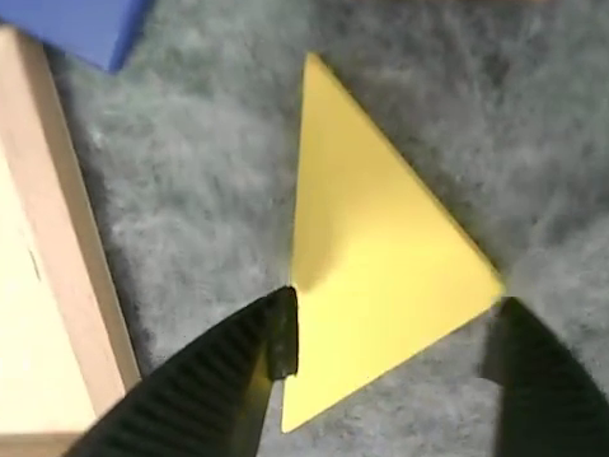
Pixel 23,162 appears at a camera distance of 11.8cm.
From the viewpoint of this photo, pixel 301,223 is 12.8cm away.
The depth of pixel 50,444 minus the depth of pixel 90,330 comes out to 2.8cm.
The estimated depth of pixel 445,295 from the camera is 13.0cm.
The distance from pixel 458,211 to pixel 23,162 is 9.1cm.
The distance separating pixel 90,330 and pixel 50,444 is roughly 5.0cm.
The distance between the lens and pixel 505,51 is 10.9cm.
Pixel 458,211 has a depth from the camera of 12.7cm.
